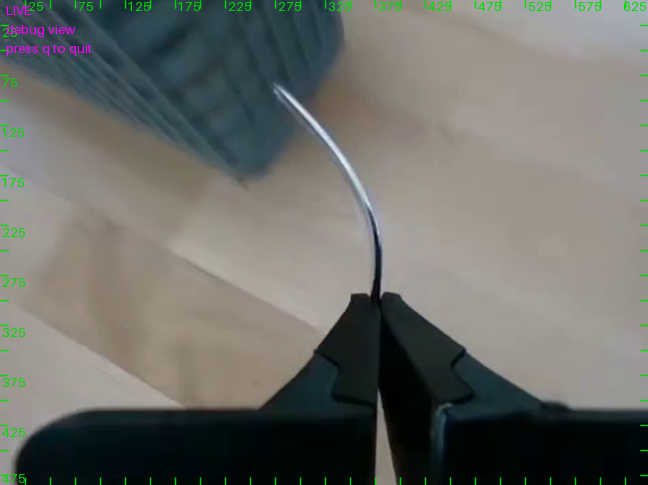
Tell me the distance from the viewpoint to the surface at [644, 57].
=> 173 mm.
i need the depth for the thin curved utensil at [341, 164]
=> Approximately 182 mm.
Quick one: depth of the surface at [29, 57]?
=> Somewhere near 184 mm.
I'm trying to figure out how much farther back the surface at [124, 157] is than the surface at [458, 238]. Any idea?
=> Looks like 32 mm.
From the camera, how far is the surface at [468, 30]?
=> Estimated at 188 mm.
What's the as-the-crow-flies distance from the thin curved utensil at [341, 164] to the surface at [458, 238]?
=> Close to 55 mm.
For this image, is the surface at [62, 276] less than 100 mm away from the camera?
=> No
